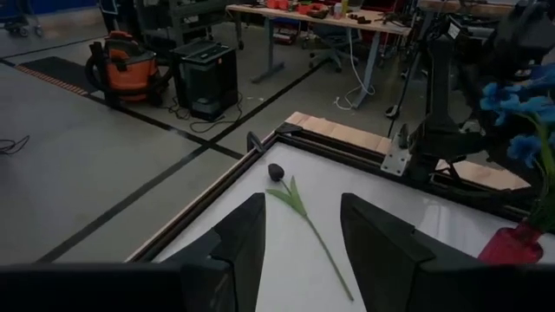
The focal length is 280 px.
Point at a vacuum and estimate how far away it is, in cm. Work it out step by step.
Pixel: (130, 81)
Edges: (126, 101), (131, 35)
Span in pixels = √((131 − 126)² + (101 − 35)²) = 66 px
True span ≈ 63.0 cm
Distance = focal length × true span ÷ span in pixels = 280 × 63.0 ÷ 66 = 267.3 cm
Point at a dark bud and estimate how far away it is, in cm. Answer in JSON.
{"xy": [276, 172], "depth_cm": 64.4}
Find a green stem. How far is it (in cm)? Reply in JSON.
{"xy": [336, 269], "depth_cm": 48.4}
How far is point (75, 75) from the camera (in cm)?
343.1
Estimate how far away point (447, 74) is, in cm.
60.7
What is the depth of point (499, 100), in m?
0.372
